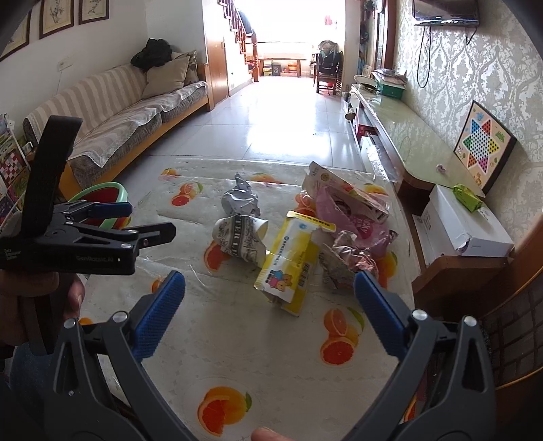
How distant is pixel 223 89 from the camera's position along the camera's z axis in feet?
7.77

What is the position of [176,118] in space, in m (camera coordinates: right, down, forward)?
(-0.816, -0.823, 1.573)

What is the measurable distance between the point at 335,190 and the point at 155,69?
224.4cm

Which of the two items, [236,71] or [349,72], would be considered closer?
[349,72]

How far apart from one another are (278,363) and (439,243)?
538mm

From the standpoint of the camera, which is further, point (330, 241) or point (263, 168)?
point (263, 168)

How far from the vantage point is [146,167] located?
1.33 meters

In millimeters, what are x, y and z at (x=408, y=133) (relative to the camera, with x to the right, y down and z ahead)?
(639, -364, 759)

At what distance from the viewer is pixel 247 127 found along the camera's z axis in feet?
5.63

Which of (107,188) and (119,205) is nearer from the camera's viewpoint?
(119,205)

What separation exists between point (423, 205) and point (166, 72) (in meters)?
2.29

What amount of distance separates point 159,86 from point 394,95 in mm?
2136

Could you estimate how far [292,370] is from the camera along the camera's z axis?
0.610 ft

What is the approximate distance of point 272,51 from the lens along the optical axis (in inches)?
140.16

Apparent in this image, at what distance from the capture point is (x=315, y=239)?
0.28 meters

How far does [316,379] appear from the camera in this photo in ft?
0.58

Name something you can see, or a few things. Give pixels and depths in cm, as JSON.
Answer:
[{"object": "crumpled grey wrapper", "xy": [240, 200], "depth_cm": 31.7}, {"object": "green-rimmed red bin", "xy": [102, 195], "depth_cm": 41.8}, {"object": "black-and-white paper cup", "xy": [239, 243], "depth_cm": 27.1}, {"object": "foil bag", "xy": [346, 261], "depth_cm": 22.9}, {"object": "yellow carton", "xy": [292, 265], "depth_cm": 23.4}, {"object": "pink bag", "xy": [353, 217], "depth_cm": 32.5}]

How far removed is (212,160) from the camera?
0.50 metres
